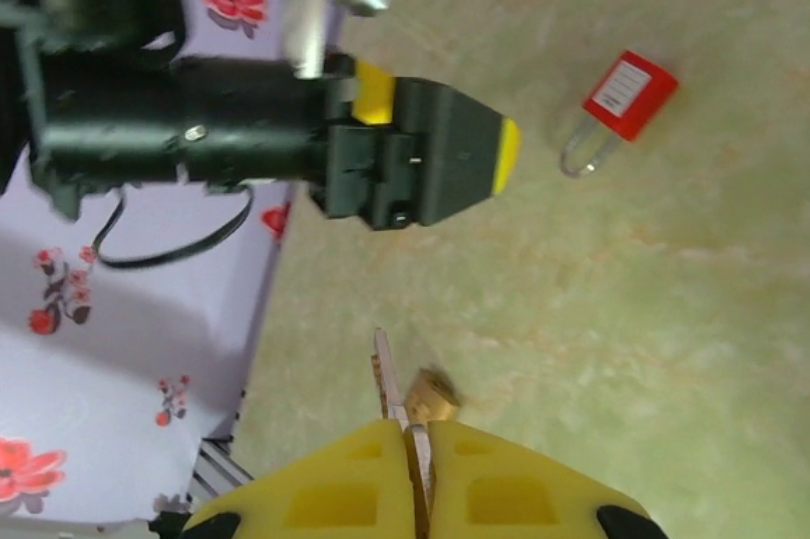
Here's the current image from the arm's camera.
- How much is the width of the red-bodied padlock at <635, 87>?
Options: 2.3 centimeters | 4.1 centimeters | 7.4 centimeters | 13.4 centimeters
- 4.1 centimeters
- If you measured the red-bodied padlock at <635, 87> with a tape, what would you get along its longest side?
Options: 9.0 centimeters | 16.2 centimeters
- 9.0 centimeters
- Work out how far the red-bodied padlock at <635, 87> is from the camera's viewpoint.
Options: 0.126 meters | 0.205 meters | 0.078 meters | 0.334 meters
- 0.334 meters
